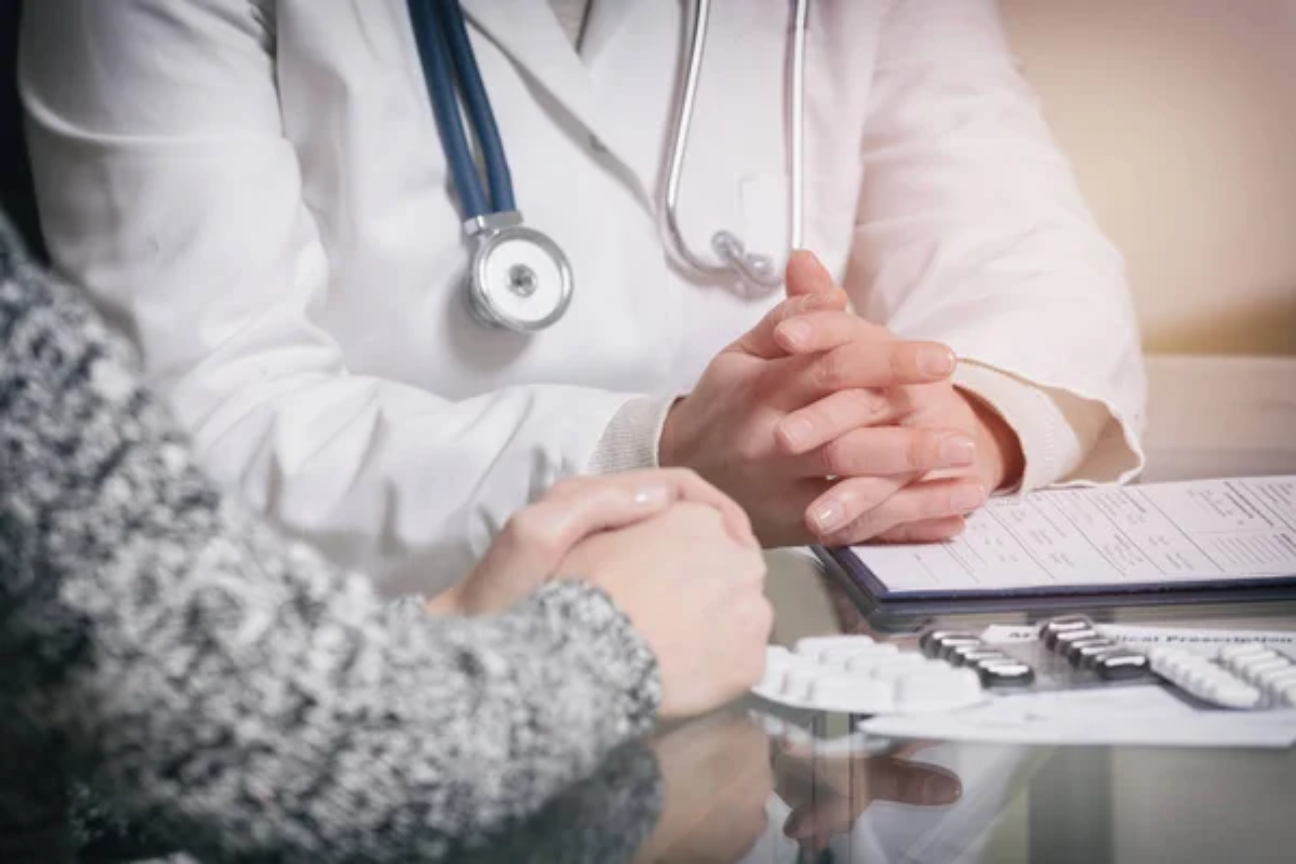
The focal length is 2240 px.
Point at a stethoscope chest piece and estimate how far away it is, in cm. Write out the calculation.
Position in the image: (517, 275)
Edge pixels: (482, 217), (545, 327)
Span in pixels = sqrt((545 - 482)^2 + (327 - 217)^2) = 127 px
True span ≈ 5.0 cm
Distance = focal length * true span / span in pixels = 2240 * 5.0 / 127 = 88.2 cm
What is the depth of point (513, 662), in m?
0.543
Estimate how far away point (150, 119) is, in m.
0.866
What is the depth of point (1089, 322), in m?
0.938
